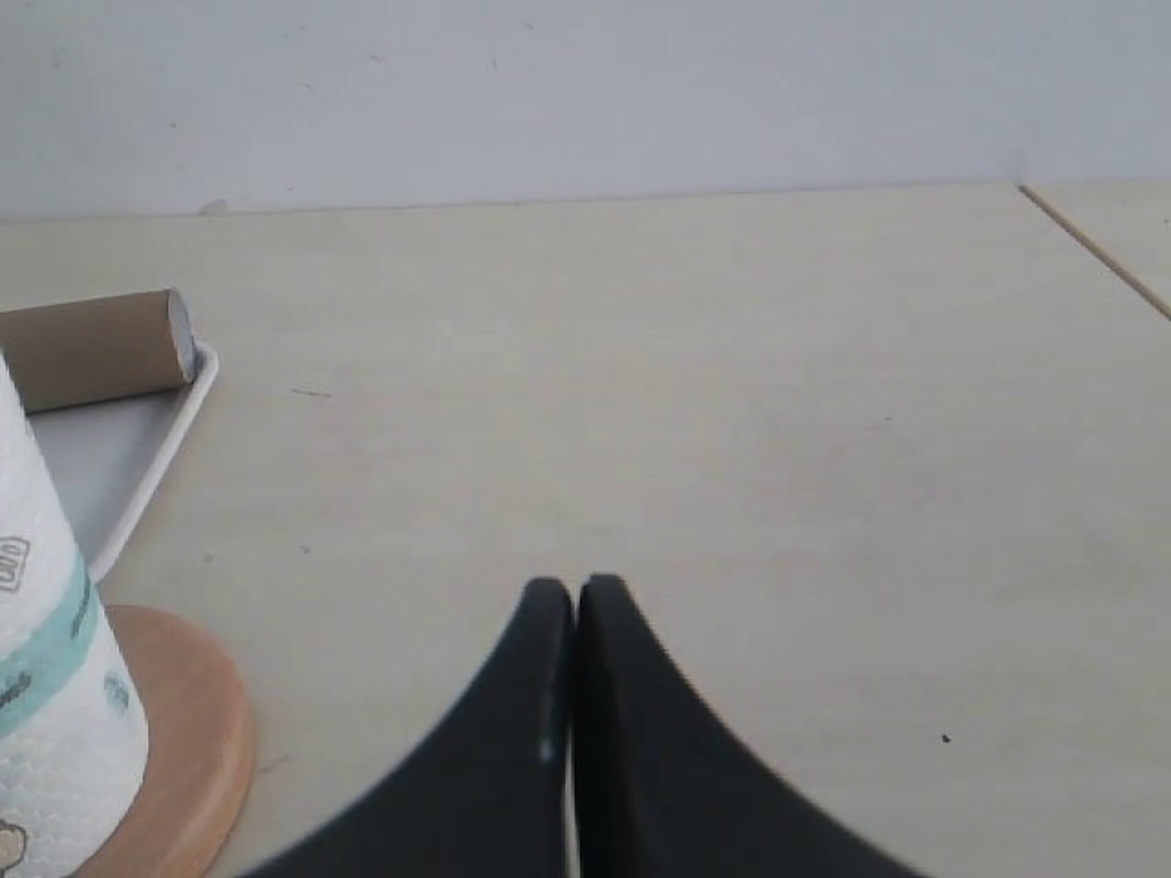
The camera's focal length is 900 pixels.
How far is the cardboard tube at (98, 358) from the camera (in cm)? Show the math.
Physical size: about 4.9 cm
Edges: (90, 301), (105, 400)
Size in the image = sqrt((105 - 90)^2 + (400 - 301)^2) = 100 px
Depth = focal length * physical size / size in the image = 900 * 4.9 / 100 = 44.1 cm
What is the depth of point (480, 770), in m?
0.073
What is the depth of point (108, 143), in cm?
61.9
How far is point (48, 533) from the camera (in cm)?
20.3
